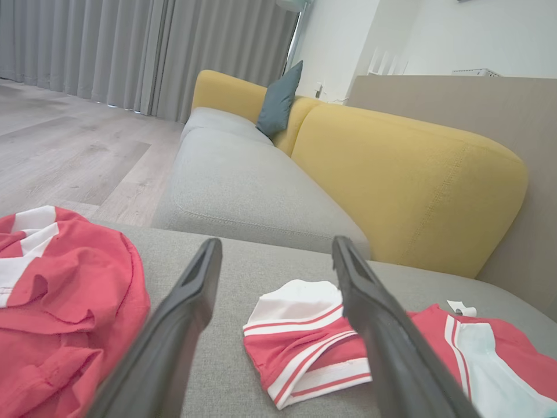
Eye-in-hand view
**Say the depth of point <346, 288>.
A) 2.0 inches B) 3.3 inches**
B)

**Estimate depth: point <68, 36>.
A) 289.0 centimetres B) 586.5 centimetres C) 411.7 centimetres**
A)

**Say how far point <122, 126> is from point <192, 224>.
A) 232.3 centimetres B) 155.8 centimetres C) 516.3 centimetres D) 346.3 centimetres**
A)

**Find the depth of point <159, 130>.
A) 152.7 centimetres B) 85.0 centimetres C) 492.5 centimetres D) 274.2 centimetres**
D)

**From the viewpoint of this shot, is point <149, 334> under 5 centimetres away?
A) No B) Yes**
A)

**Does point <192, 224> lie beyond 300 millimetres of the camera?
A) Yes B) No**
A)

